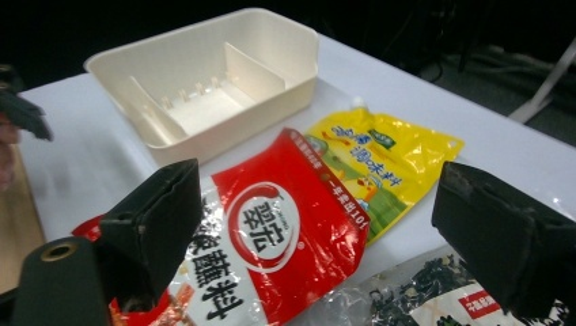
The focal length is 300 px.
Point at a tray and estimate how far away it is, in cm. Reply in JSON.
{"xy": [211, 88], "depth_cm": 42.5}
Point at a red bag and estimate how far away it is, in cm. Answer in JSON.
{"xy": [272, 238], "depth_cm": 23.8}
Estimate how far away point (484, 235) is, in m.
0.07
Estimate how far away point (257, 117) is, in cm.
33.4
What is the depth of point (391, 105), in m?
0.40
